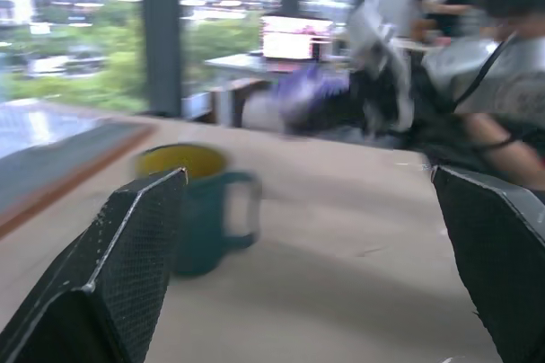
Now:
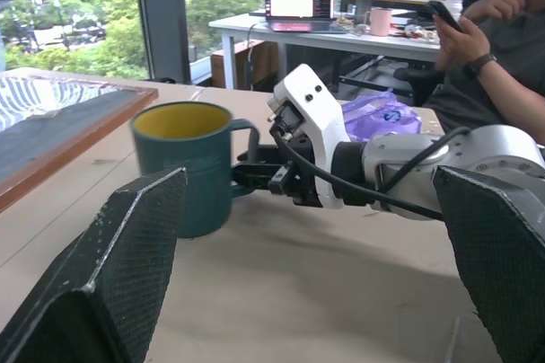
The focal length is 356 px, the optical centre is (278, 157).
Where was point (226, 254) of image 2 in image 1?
[223, 292]
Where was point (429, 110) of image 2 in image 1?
[416, 154]
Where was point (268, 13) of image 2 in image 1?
[262, 54]
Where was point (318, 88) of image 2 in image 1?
moved
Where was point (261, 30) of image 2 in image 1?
[257, 70]
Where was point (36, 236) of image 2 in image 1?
[32, 269]
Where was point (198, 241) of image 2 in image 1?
[195, 278]
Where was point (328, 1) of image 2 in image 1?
[319, 45]
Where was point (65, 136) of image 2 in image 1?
[64, 167]
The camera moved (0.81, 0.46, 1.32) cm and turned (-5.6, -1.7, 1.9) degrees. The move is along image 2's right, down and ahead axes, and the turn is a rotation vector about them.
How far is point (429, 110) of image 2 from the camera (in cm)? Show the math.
Same point in image 1: (416, 154)
Lens distortion: small
With the camera's turn undone = (416, 154) rotated by (5.6, 1.7, -1.9) degrees = (428, 114)
Parallax in y = 114 - 110 = 4 px, too small to triangulate
Estimated depth ≈ 74.3 cm
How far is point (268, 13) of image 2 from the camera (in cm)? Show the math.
Same point in image 1: (262, 54)
Lens distortion: small
With the camera's turn undone = (262, 54) rotated by (5.6, 1.7, -1.9) degrees = (268, 16)
Parallax in y = 16 - 13 = 3 px, too small to triangulate
Estimated depth ≈ 146.4 cm
